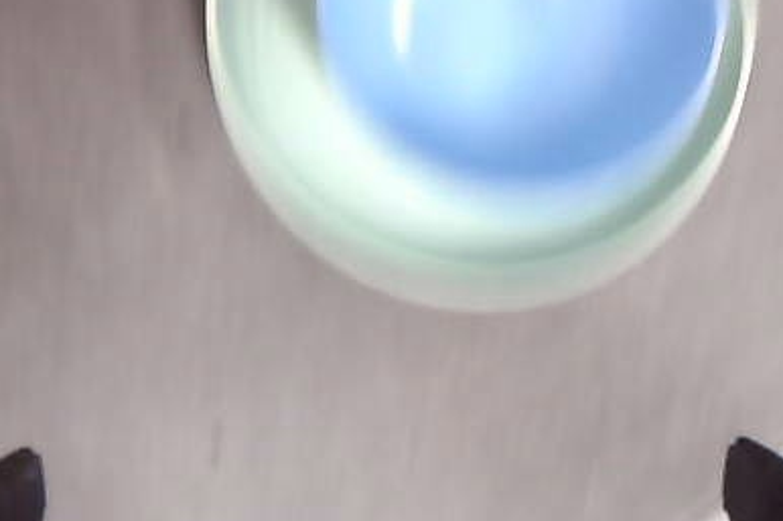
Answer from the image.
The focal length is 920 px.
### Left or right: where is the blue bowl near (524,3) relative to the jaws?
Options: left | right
right

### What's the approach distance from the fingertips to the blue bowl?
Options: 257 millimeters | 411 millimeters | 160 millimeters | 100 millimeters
257 millimeters

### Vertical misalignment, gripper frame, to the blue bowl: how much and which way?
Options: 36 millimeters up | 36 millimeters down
36 millimeters up

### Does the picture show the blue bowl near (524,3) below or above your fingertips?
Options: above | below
above

